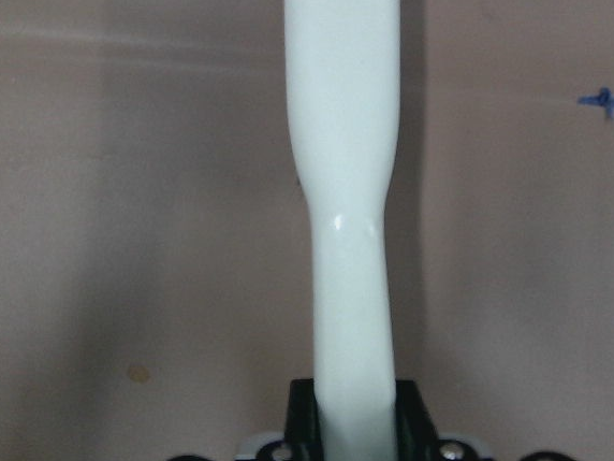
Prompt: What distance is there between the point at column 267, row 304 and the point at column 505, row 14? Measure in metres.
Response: 0.190

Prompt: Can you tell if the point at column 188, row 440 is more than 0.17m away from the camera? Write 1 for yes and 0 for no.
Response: 1

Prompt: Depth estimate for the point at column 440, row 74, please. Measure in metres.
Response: 0.249

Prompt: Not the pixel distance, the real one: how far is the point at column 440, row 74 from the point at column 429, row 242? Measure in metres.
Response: 0.085

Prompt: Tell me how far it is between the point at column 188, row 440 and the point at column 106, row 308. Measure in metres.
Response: 0.071

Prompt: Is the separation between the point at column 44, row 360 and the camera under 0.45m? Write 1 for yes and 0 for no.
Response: 1

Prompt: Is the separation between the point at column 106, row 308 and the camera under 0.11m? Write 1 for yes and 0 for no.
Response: 0

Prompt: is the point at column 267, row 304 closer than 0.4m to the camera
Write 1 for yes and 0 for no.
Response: 1

